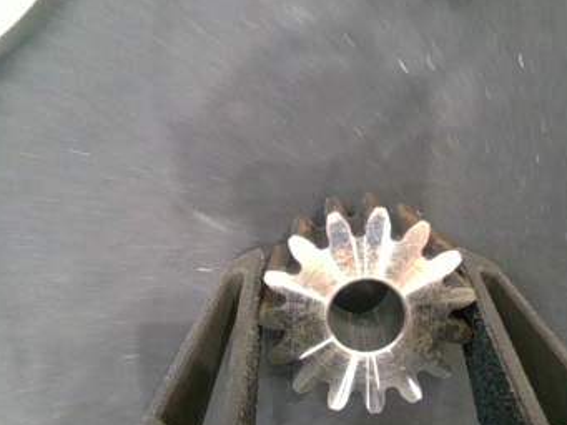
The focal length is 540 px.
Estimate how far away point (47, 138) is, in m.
0.126
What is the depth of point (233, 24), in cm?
11.8
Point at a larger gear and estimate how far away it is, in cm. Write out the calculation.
Location: (368, 324)
Edge pixels: (269, 267), (443, 343)
Size in the image = sqrt((443 - 269)**2 + (343 - 267)**2) = 190 px
Actual size ~ 3.8 cm
Distance = focal length * actual size / size in the image = 540 * 3.8 / 190 = 10.8 cm
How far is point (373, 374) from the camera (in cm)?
10.9
